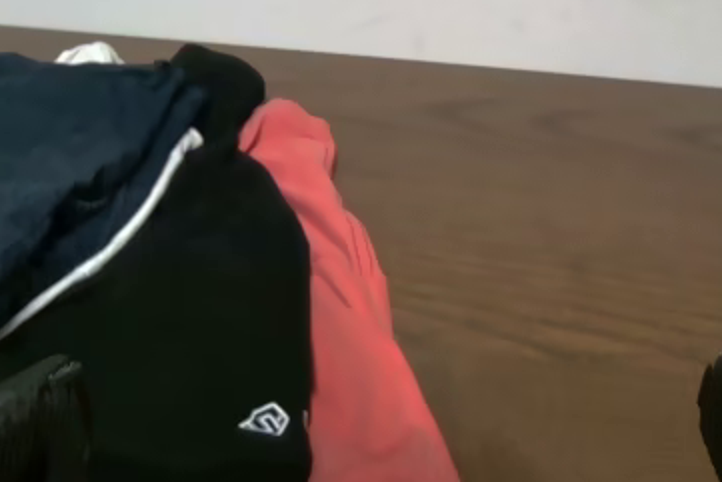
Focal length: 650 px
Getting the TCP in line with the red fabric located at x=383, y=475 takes 0.5 centimetres left and 13.8 centimetres down.
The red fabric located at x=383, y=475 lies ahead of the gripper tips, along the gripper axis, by 9.2 centimetres.
